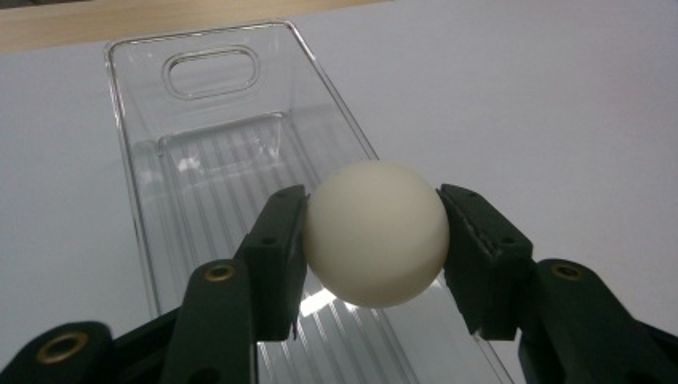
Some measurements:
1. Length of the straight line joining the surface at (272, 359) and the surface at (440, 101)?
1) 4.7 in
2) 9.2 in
2
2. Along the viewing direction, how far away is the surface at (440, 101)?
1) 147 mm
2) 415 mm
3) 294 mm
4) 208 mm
3
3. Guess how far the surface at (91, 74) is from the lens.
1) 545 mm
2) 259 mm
2
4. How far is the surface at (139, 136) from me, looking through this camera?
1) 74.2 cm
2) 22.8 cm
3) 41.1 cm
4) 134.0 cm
2
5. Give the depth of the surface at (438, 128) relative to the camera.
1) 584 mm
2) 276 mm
2
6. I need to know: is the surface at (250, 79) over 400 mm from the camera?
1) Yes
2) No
2
